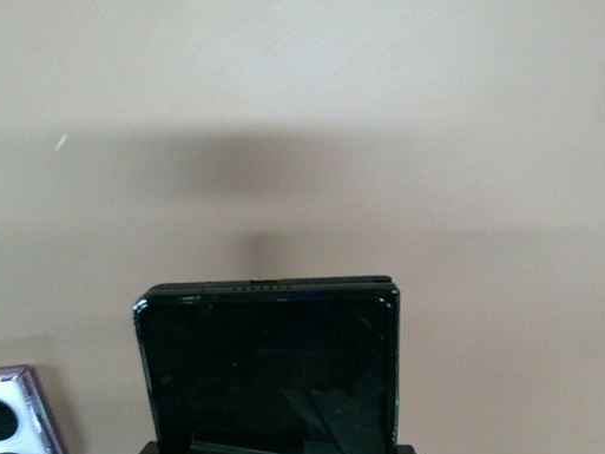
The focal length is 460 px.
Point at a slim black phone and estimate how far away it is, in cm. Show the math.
Location: (273, 374)
Opposite edges: (155, 420), (395, 420)
Size in pixels = 395 − 155 = 240 px
Real size ≈ 7.3 cm
Distance from the camera = focal length × real size / size in pixels = 460 × 7.3 / 240 = 14.0 cm
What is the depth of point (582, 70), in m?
0.219
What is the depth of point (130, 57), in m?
0.205
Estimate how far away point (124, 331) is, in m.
0.258
